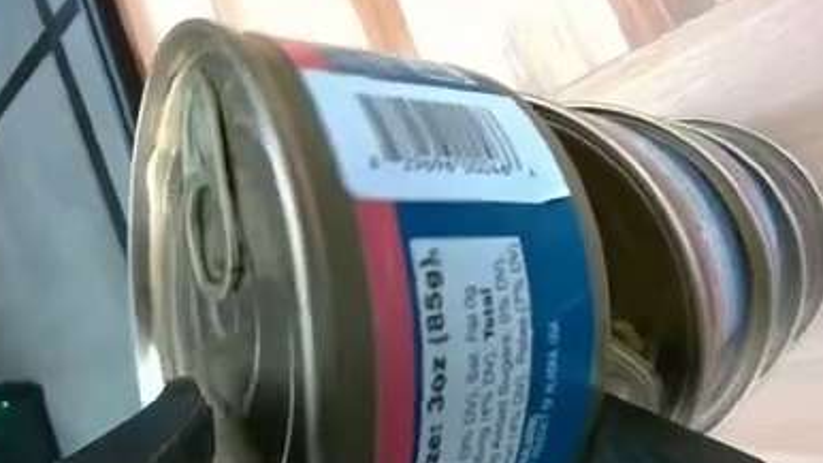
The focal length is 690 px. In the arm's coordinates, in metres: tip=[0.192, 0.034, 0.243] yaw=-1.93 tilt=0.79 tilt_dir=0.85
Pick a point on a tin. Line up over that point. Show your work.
Tin: at (369, 269)
Where the gripper would land: (713, 310)
Offset right in the picture ≈ 0.019 m, ignoring height (the point only appears left of the landing spot because of the viewpoint)
Offset up in the picture ≈ 0.025 m
Picture right, in the arm's axes = (cos(yaw), sin(yaw)) = (cos(-1.93), sin(-1.93)) = (-0.352, -0.936)
Picture up, in the arm's axes = (-sin(yaw), cos(yaw)) = (0.936, -0.352)
Move = offset right · picture right + offset up · picture up = 0.019 · (-0.352, -0.936) + 0.025 · (0.936, -0.352) = (0.017, -0.027) m
Target = tip + move = (0.192, 0.034) + (0.017, -0.027) = (0.209, 0.007) m
Distance to move = √(0.017² + (-0.027)²) = 0.032 m
Already lined up (within 0.02 m)? 0.032 ≥ 0.02, so no
